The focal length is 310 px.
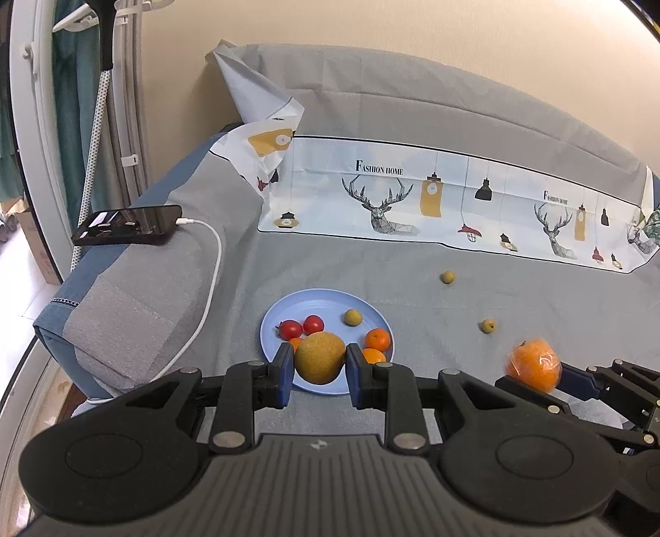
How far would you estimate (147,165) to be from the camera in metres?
0.927

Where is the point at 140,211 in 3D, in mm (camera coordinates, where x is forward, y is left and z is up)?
(363, 252, 89)

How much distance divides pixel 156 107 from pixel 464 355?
1.126 meters

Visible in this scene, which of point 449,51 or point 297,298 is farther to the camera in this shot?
point 449,51

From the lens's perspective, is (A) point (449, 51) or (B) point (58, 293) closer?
(B) point (58, 293)

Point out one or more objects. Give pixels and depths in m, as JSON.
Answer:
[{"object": "blue plate", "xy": [318, 304], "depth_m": 0.507}, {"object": "yellow-brown pear", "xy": [320, 357], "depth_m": 0.134}, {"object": "grey bedcover", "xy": [536, 298], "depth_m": 0.594}]

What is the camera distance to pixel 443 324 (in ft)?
1.687

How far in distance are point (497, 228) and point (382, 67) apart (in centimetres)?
55.1

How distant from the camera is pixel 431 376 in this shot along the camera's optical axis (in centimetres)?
42.7

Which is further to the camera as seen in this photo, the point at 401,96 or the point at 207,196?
the point at 401,96

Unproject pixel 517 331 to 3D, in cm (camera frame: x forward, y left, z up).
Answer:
(51.2, -38.6, -10.9)

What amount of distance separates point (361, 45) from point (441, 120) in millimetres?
328

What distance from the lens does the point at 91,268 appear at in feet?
0.917

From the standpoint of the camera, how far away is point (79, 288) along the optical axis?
249 mm

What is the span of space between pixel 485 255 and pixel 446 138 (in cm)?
32.6

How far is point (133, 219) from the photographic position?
350 millimetres

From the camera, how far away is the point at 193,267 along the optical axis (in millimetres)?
352

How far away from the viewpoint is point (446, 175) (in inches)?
29.88
